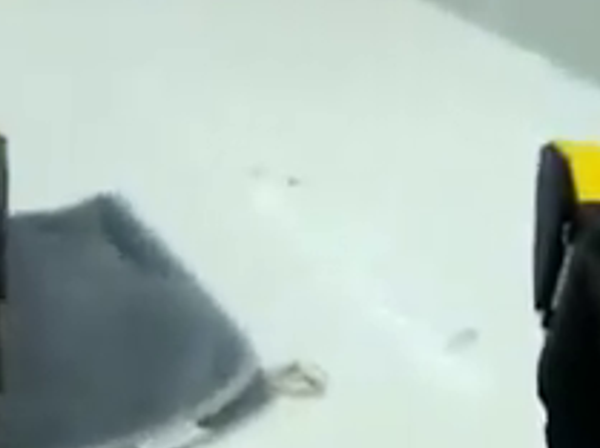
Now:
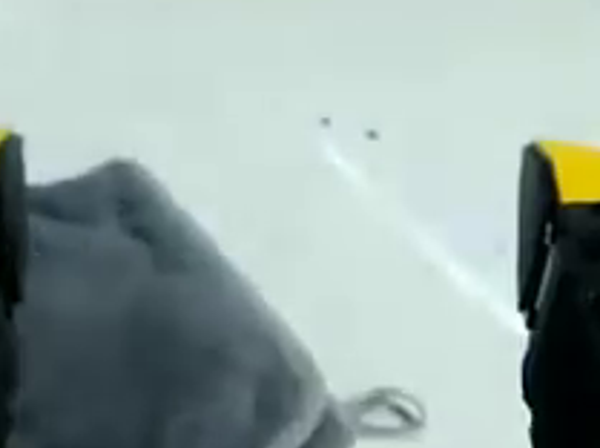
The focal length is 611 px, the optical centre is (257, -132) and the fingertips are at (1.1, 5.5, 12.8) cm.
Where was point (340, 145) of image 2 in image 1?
[269, 190]
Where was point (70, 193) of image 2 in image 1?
[67, 219]
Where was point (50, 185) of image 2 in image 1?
[43, 212]
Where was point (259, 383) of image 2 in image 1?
[215, 352]
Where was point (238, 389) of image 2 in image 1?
[200, 355]
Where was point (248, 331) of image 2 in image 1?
[207, 318]
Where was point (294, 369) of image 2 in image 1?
[237, 344]
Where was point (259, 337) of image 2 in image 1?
[215, 322]
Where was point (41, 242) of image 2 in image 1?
[34, 251]
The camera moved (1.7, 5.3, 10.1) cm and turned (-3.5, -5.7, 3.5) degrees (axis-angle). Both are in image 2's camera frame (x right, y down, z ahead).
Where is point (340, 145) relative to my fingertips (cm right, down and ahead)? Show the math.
Match in image 1: (269, 190)
Lens distortion: too large to triangulate
Depth by eye ~ 36.2 cm
Right of the camera ~ 5.3 cm
Down from the camera ~ 17.8 cm
From the fingertips = (right, down, depth) - fingertips = (5.3, 17.8, 36.2) - (1.1, 5.5, 12.8) = (4.2, 12.3, 23.4) cm
Would the fingertips close on that exact spot? no
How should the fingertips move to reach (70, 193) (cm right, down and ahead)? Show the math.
Match in image 1: (67, 219)
Lens distortion: too large to triangulate
Depth by eye ~ 25.6 cm
Right of the camera ~ -9.1 cm
Down from the camera ~ 15.8 cm
From the fingertips = (right, down, depth) - fingertips = (-9.1, 15.8, 25.6) - (1.1, 5.5, 12.8) = (-10.2, 10.3, 12.8) cm
Would the fingertips close on that exact spot? no
